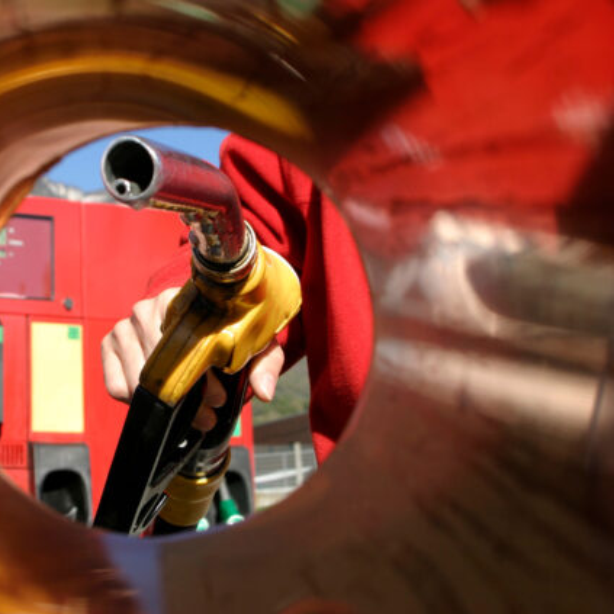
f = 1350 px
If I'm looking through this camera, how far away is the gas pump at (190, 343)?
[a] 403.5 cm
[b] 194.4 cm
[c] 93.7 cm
[c]
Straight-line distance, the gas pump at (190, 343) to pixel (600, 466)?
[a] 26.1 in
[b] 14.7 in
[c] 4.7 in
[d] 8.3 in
[b]
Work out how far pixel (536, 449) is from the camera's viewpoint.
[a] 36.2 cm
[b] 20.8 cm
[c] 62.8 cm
[c]
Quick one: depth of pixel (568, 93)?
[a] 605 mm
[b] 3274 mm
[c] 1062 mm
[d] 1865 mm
[a]
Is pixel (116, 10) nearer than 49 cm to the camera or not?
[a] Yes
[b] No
[b]
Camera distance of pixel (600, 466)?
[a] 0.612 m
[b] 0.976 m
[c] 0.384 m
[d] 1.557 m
[a]
